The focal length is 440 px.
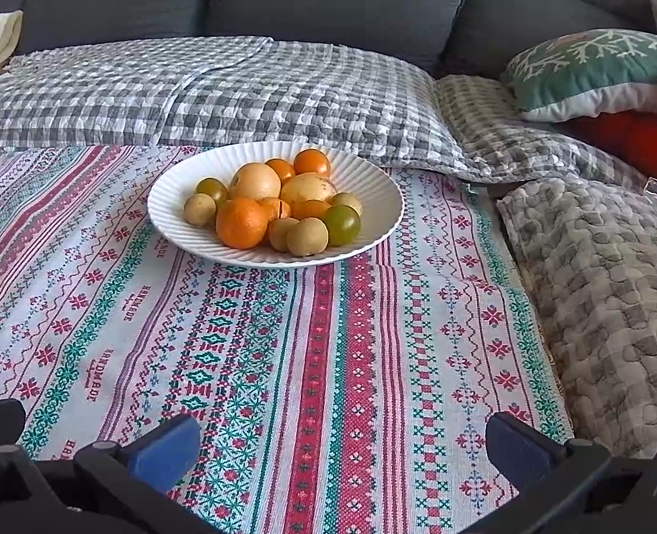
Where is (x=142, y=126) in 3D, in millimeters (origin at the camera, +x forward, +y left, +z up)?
(493, 228, 177)

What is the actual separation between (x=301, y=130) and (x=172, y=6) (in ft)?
2.335

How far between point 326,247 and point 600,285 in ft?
0.701

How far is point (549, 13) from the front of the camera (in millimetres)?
771

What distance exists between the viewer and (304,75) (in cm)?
63.2

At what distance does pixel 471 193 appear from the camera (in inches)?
18.53

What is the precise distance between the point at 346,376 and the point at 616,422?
0.177 metres

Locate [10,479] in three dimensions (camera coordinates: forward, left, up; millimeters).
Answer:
(63, 64, -40)

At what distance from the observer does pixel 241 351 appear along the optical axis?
27.6 cm

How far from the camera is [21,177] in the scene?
17.59 inches

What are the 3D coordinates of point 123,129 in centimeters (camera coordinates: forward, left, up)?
(49.3, 25.6, 17.7)

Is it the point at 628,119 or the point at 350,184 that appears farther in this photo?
the point at 628,119

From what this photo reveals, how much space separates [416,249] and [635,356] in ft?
0.666

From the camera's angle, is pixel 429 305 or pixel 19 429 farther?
pixel 429 305

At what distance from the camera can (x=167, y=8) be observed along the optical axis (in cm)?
88.6

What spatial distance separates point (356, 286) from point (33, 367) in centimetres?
23.7

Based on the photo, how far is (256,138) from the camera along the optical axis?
491 mm

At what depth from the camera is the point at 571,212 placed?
364mm

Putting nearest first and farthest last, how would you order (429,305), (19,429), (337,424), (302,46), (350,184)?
(19,429)
(337,424)
(429,305)
(350,184)
(302,46)

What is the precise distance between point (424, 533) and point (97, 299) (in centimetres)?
27.3

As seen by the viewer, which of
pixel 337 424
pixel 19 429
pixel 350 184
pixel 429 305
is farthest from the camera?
pixel 350 184

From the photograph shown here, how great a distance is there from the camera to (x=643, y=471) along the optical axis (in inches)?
2.52

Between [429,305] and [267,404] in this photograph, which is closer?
[267,404]
